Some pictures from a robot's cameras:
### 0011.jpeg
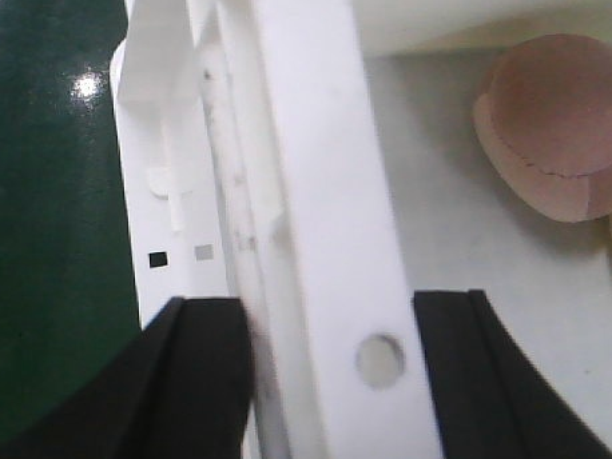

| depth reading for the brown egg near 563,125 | 287 mm. |
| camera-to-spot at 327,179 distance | 82 mm. |
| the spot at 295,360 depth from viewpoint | 84 mm. |
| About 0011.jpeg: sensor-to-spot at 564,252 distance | 337 mm. |
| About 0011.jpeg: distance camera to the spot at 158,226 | 295 mm. |
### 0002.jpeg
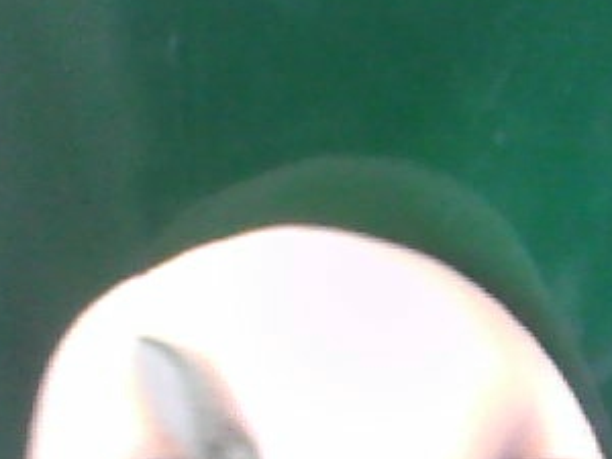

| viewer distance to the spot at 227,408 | 120 mm. |
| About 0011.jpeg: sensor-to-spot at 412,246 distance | 318 mm. |
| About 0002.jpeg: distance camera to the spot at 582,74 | 131 mm. |
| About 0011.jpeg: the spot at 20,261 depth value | 301 mm. |
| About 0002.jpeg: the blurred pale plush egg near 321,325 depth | 123 mm. |
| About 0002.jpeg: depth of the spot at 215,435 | 118 mm. |
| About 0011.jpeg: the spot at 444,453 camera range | 76 mm. |
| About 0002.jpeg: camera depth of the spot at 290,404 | 116 mm. |
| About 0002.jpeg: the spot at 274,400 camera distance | 117 mm. |
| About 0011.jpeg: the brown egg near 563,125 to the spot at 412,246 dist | 88 mm. |
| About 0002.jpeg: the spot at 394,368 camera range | 119 mm. |
